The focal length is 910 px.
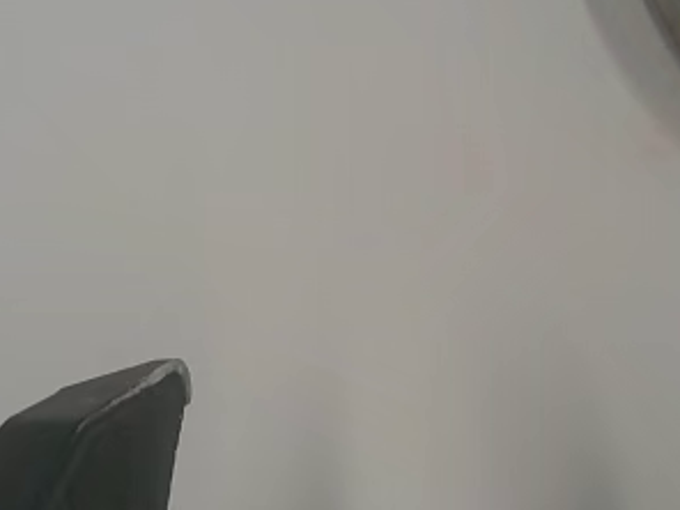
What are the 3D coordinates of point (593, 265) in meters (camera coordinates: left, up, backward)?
(-0.048, -0.002, -0.168)

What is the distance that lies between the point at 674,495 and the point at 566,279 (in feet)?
0.15

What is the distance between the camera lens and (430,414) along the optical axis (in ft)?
0.50

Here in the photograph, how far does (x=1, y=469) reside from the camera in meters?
0.07

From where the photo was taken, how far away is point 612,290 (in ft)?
0.54

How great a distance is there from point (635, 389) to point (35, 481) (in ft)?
0.36

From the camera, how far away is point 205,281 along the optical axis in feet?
0.56

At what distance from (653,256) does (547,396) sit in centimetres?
3.7

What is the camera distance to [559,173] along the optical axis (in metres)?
0.18

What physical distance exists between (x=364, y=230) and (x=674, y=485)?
74mm

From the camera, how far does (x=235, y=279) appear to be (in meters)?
0.17

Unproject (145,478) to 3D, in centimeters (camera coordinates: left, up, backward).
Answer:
(1.8, -2.1, -8.7)

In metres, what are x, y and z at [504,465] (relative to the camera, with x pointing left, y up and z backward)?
(-0.027, -0.035, -0.146)

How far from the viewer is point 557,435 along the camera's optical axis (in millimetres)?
148

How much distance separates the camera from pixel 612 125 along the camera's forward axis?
18.8 centimetres

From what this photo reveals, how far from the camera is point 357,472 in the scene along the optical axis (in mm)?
148
